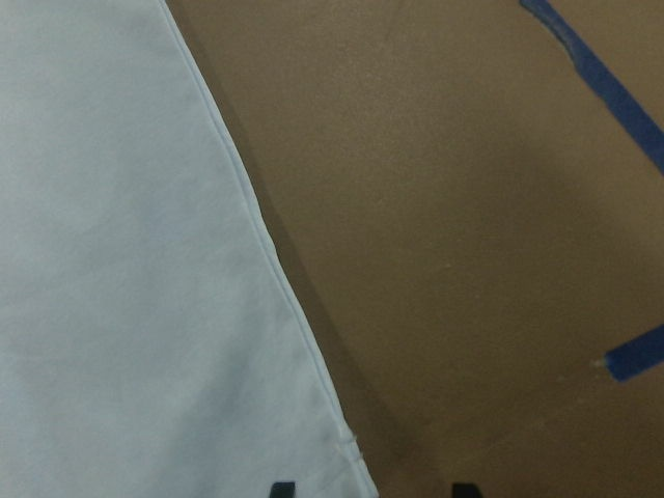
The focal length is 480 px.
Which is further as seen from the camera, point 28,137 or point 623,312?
point 28,137

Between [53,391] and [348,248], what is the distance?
0.14 metres

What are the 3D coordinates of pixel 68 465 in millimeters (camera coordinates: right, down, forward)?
(-105, 87, 190)

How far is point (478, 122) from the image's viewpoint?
0.20 m

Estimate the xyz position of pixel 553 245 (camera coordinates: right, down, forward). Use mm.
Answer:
(80, -1, 174)

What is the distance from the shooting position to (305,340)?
0.602ft

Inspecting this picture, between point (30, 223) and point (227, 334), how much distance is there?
12.0 centimetres

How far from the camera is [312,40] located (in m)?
0.23

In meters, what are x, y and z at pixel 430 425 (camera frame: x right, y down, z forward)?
(0.033, 0.062, 0.166)

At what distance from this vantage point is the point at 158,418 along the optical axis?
187 millimetres

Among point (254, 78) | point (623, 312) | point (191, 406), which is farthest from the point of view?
point (254, 78)

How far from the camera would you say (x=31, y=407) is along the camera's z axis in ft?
0.66

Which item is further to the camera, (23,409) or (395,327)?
(23,409)

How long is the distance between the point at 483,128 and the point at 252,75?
0.11 metres

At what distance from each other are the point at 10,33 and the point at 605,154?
0.32 meters

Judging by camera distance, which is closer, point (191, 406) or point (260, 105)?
point (191, 406)

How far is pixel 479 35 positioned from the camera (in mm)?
207

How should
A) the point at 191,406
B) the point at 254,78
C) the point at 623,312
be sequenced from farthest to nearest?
the point at 254,78 → the point at 191,406 → the point at 623,312

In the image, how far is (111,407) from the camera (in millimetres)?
193

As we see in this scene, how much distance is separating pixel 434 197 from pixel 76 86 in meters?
0.20

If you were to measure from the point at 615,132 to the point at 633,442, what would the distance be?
0.11m

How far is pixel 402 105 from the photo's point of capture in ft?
0.67

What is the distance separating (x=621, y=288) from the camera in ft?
0.54
